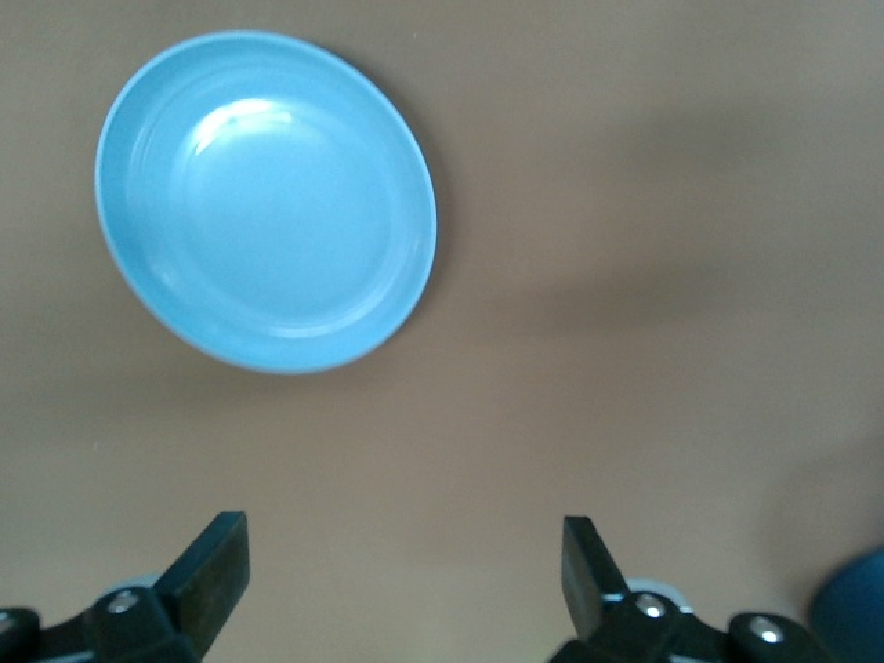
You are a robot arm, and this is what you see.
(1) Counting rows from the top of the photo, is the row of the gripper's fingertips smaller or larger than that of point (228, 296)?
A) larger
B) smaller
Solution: A)
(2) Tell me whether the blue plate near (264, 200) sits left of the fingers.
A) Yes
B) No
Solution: A)
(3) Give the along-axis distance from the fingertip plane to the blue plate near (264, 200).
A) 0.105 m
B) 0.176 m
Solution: B)
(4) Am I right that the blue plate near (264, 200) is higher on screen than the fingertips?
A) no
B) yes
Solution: B)
